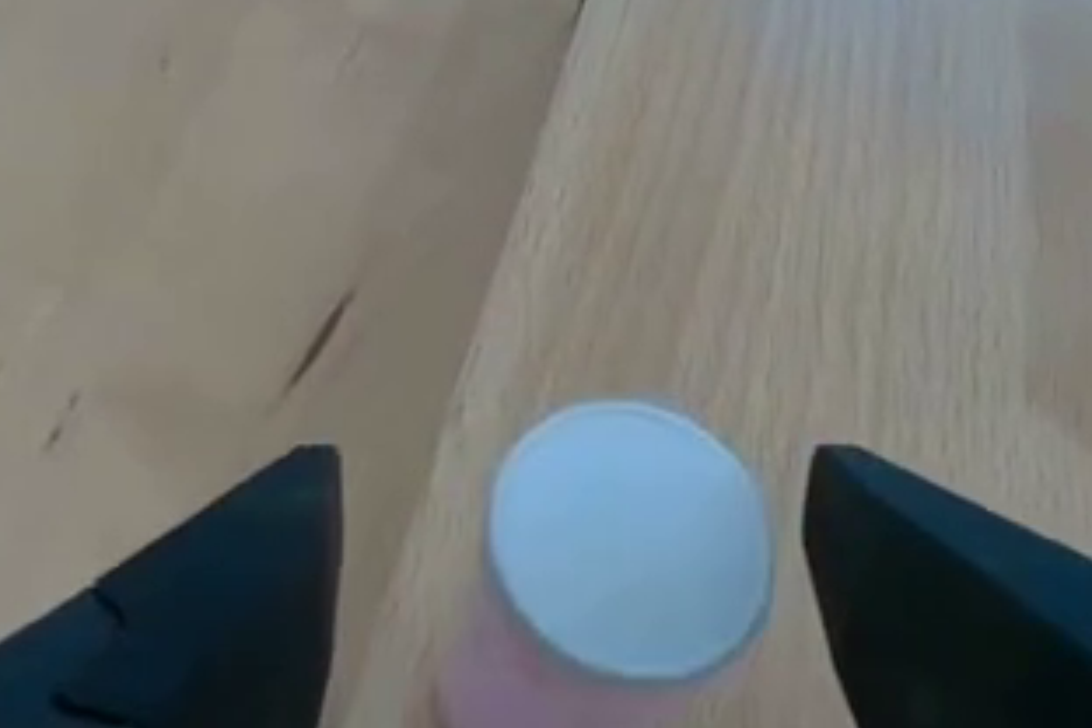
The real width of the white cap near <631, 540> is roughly 1.0 inches.
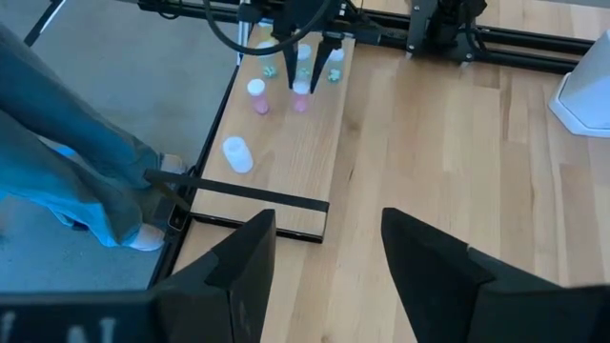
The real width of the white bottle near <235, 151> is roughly 1.3 inches.
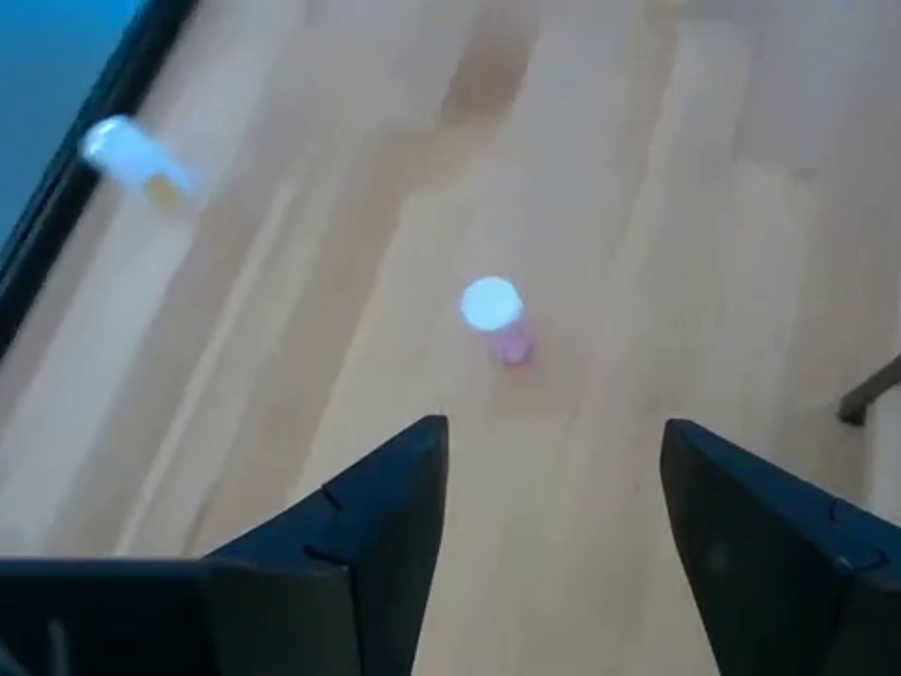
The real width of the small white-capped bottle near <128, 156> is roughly 1.3 inches.
